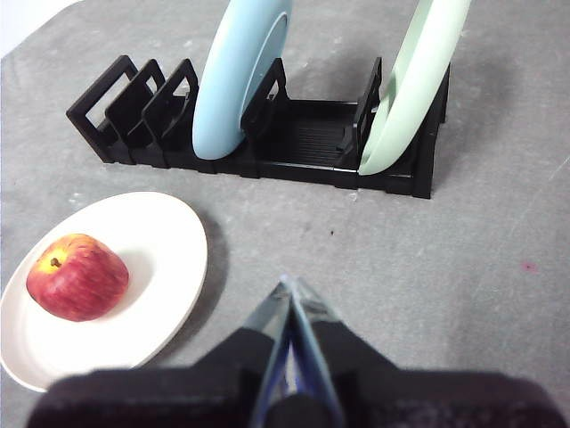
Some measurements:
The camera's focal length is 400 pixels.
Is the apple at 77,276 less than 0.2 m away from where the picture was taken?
Nope.
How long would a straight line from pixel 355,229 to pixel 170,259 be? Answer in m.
Just about 0.179 m.
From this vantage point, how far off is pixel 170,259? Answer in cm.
Somewhere near 38.6 cm.
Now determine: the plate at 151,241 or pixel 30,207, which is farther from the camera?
Pixel 30,207 is further away.
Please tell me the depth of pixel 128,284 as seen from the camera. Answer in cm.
Pixel 128,284 sits about 38.2 cm away.
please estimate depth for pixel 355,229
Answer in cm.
Its depth is about 37.0 cm.
